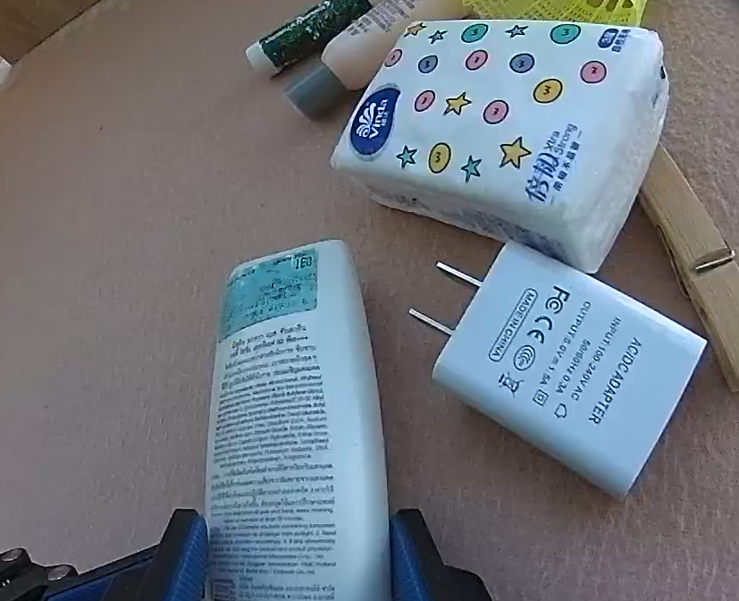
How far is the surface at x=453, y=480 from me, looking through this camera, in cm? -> 12.2
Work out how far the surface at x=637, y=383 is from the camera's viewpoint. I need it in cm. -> 9.2
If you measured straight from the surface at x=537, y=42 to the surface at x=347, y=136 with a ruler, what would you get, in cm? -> 5.6
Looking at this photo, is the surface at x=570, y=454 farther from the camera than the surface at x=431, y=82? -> No.
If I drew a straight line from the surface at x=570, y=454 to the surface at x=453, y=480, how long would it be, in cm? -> 3.6
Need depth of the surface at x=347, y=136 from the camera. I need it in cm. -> 14.3
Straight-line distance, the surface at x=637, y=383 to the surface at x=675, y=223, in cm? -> 4.1
